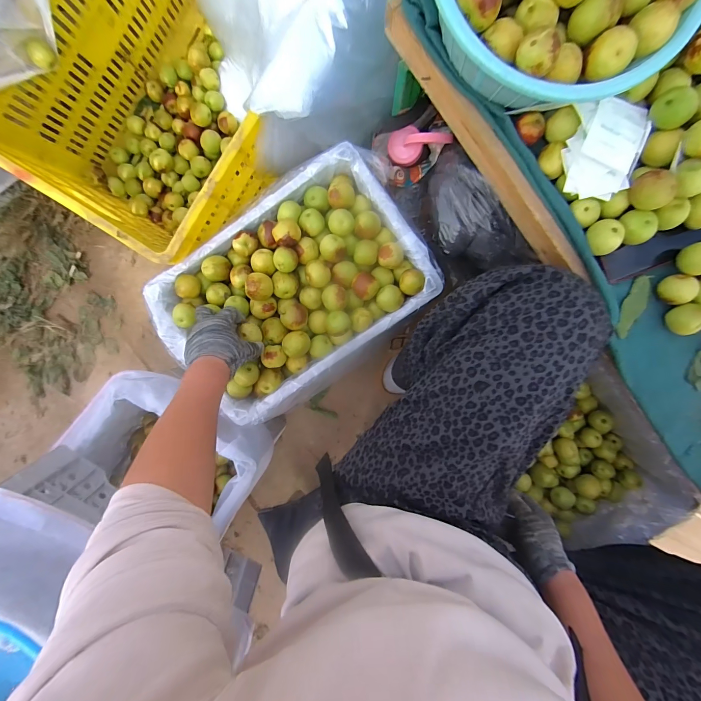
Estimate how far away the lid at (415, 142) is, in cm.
54.3
